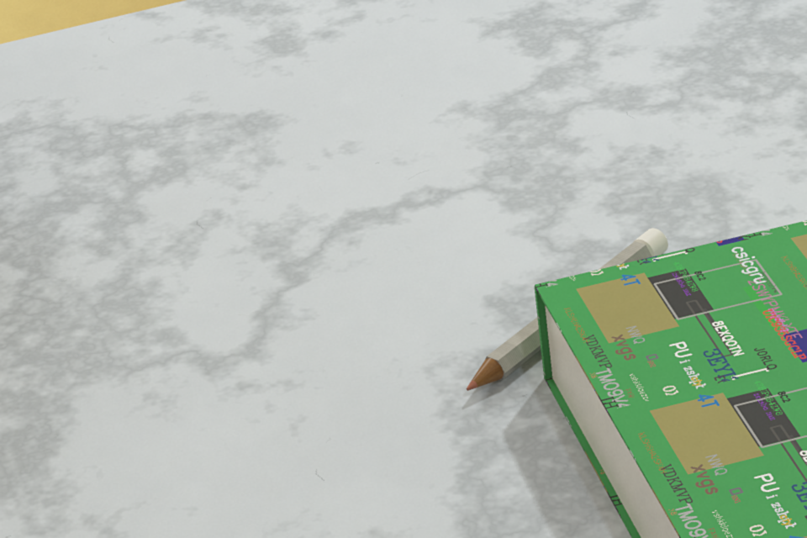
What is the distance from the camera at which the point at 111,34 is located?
38.01 inches

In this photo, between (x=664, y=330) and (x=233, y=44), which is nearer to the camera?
(x=664, y=330)

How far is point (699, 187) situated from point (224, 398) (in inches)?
6.94

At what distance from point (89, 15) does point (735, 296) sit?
370 millimetres

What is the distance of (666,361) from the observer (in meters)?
0.680

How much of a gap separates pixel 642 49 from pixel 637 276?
205 mm

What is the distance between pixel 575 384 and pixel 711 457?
7.3 centimetres

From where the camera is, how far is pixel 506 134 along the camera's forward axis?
0.863m

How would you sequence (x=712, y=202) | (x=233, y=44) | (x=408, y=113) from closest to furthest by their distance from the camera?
(x=712, y=202) < (x=408, y=113) < (x=233, y=44)

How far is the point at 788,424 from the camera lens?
64.9 centimetres

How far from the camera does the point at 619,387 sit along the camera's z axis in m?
0.672

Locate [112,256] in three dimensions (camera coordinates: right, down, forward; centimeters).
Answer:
(-9.4, -0.4, 82.5)

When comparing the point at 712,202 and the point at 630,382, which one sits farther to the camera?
the point at 712,202

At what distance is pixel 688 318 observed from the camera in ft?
2.283

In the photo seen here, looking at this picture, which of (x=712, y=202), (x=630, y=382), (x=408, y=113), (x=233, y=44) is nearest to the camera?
(x=630, y=382)

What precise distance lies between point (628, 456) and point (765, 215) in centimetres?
16.3

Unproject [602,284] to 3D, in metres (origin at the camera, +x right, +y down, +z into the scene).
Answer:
(0.056, 0.004, 0.715)

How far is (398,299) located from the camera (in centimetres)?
78.3

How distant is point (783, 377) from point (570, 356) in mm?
65

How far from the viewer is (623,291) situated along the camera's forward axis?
0.711 metres

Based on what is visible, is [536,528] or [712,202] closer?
[536,528]

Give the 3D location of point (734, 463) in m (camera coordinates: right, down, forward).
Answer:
(0.083, 0.049, 0.638)

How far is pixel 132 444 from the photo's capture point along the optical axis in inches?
28.89
